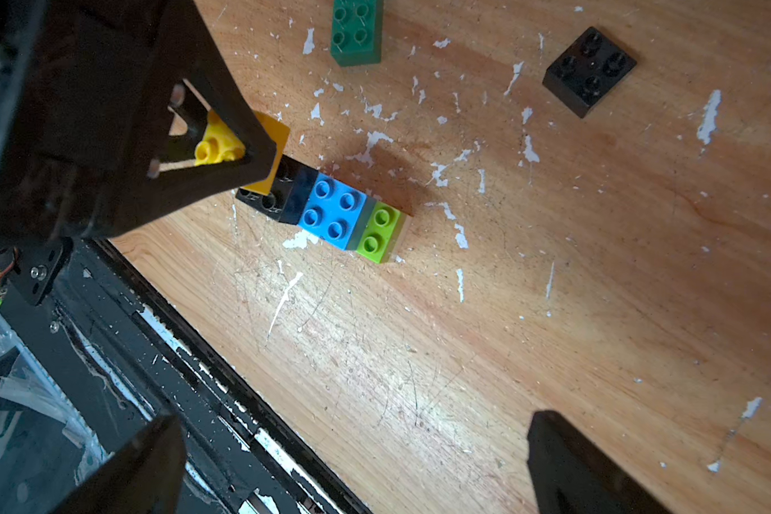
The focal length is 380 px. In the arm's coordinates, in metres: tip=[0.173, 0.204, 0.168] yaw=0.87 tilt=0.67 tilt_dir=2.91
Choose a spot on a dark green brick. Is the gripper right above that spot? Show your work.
Dark green brick: pixel (357, 11)
Spot straight below the gripper: (439, 333)
Gap right in the picture ≈ -0.047 m
Gap up in the picture ≈ 0.198 m
Picture right, in the arm's axes = (cos(yaw), sin(yaw)) = (cos(0.87), sin(0.87)) = (0.645, 0.764)
Picture up, in the arm's axes = (-sin(yaw), cos(yaw)) = (-0.764, 0.645)
Move = gap right * picture right + gap up * picture up = -0.047 * (0.645, 0.764) + 0.198 * (-0.764, 0.645) = (-0.182, 0.092) m
Goal = tip + move = (0.173, 0.204) + (-0.182, 0.092) = (-0.009, 0.296) m
Length of the move = sqrt((-0.182)^2 + 0.092^2) = 0.204 m
Lined up (within 0.02 m)? 0.204 >= 0.02, so no
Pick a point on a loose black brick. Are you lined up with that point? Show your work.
Loose black brick: pixel (589, 70)
Spot straight below the gripper: (439, 333)
Gap right in the picture ≈ 0.087 m
Gap up in the picture ≈ 0.142 m
Picture right, in the arm's axes = (cos(yaw), sin(yaw)) = (cos(0.87), sin(0.87)) = (0.645, 0.764)
Picture up, in the arm's axes = (-sin(yaw), cos(yaw)) = (-0.764, 0.645)
Move = gap right * picture right + gap up * picture up = 0.087 * (0.645, 0.764) + 0.142 * (-0.764, 0.645) = (-0.052, 0.158) m
Goal = tip + move = (0.173, 0.204) + (-0.052, 0.158) = (0.121, 0.362) m
Length of the move = sqrt((-0.052)^2 + 0.158^2) = 0.166 m
Lined up (within 0.02 m)? 0.166 >= 0.02, so no
